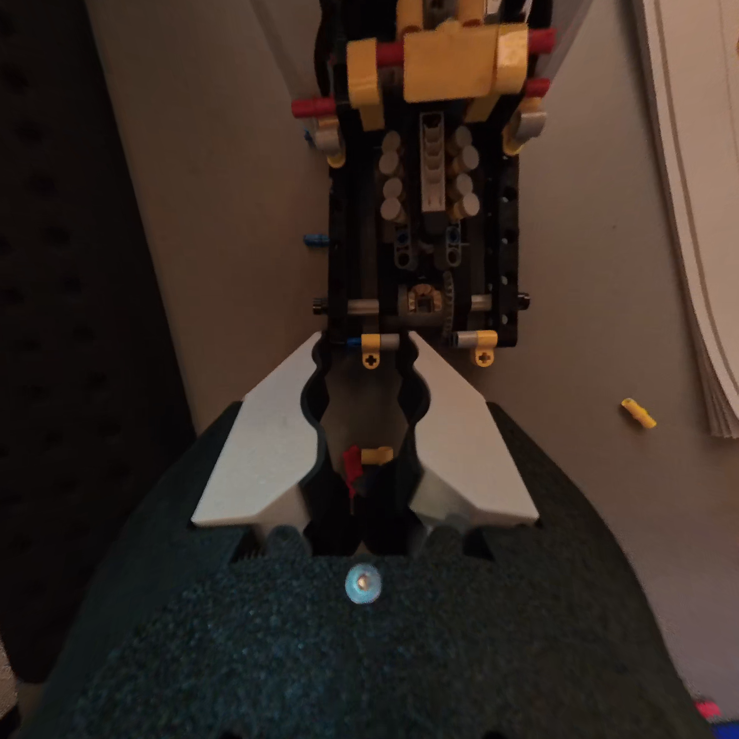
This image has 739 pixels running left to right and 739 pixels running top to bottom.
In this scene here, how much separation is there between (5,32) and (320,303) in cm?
16.8

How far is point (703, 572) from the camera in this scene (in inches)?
6.18

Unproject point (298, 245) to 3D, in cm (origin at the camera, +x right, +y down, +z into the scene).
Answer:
(-3.5, -6.1, 15.2)

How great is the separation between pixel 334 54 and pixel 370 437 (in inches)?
6.07

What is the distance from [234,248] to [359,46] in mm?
98

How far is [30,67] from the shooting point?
5.08 inches

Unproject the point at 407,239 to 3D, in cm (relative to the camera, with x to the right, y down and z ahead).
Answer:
(1.5, -5.2, 12.4)

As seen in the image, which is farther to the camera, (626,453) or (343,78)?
(626,453)

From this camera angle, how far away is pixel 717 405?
0.481ft

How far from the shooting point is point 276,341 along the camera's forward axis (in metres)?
0.156

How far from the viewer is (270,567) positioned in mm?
51

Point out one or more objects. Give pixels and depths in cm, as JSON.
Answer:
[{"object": "yellow connector", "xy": [372, 351], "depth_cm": 13.4}]

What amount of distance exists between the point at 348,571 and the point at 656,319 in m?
0.181

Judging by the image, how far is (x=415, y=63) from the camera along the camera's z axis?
0.274 feet

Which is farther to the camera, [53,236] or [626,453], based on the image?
[626,453]

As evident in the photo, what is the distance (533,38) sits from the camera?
8.2 centimetres

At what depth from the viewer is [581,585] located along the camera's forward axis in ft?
0.173
